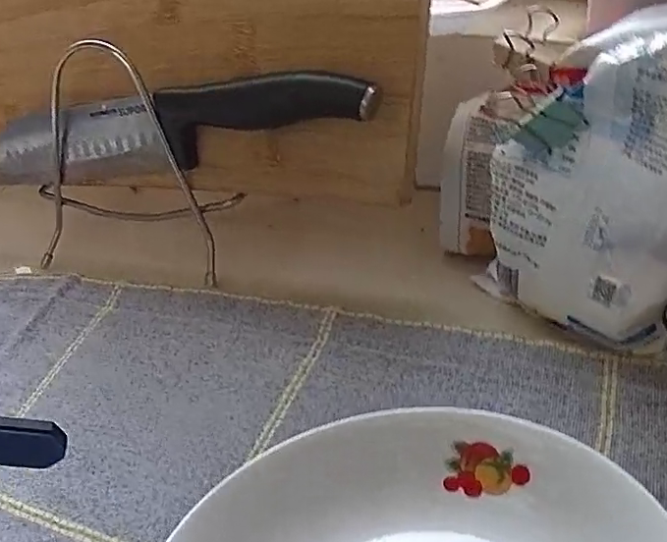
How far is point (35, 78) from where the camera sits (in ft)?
1.494

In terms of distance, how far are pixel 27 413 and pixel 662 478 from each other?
322 millimetres

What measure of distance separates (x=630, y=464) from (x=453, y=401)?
8.5 centimetres

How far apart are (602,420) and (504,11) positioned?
0.259 metres

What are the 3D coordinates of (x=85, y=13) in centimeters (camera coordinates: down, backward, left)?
(-16.8, -42.7, 16.0)

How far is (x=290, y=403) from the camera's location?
340 millimetres

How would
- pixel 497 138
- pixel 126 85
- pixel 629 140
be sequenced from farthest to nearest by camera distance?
pixel 126 85, pixel 497 138, pixel 629 140

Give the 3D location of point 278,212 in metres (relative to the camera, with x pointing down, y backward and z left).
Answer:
(-0.039, -0.486, 0.037)

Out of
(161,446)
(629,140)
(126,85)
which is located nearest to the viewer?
(629,140)

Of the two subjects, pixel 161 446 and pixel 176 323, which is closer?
pixel 161 446

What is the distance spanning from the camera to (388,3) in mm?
346

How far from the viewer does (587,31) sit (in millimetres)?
371

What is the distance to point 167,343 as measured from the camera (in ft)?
1.299

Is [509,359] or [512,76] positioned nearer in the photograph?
[509,359]

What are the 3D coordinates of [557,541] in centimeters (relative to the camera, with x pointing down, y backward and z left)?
(9.1, -22.7, -7.5)

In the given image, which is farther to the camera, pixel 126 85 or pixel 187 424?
pixel 126 85

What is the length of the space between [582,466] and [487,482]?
0.036 metres

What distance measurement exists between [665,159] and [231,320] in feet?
0.780

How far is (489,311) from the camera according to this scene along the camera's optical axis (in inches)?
14.68

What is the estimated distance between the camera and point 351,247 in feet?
1.438

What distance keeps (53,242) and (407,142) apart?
0.265 m

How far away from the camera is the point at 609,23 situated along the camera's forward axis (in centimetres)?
36.7

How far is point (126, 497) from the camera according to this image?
31.2 cm
